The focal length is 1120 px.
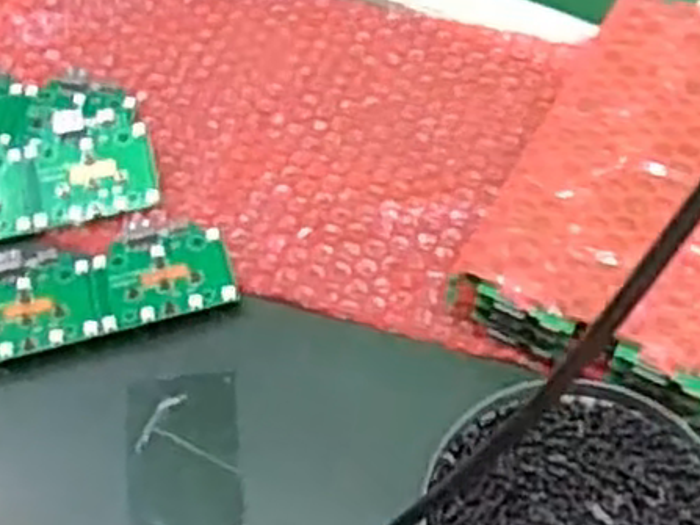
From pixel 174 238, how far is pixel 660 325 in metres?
0.215

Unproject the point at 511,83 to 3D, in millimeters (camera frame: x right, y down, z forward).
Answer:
(81, -90, 560)

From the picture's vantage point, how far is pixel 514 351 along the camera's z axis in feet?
1.531

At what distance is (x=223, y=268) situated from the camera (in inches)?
19.57

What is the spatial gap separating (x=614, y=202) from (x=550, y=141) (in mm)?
42

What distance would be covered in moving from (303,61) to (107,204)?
0.128 m

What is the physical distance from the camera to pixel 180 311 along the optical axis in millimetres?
482

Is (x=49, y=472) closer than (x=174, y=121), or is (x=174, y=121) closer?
(x=49, y=472)

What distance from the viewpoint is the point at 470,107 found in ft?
1.814

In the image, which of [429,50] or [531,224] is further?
[429,50]

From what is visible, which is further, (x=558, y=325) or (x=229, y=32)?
(x=229, y=32)

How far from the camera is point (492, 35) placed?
0.582 m

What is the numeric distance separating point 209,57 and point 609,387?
270 mm

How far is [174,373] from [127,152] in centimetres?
12.0

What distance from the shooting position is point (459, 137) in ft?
1.777

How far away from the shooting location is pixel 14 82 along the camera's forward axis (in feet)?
1.855

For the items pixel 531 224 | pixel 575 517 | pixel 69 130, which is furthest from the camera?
pixel 69 130

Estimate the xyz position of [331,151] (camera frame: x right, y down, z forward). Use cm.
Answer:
(-0.9, -5.3, 53.5)

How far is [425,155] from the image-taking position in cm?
53.4

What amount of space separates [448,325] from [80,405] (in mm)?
156

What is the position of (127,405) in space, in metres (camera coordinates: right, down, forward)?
(-0.090, 0.058, 0.464)

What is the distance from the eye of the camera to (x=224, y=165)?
53.6 cm

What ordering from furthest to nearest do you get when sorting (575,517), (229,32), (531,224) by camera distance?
(229,32), (531,224), (575,517)
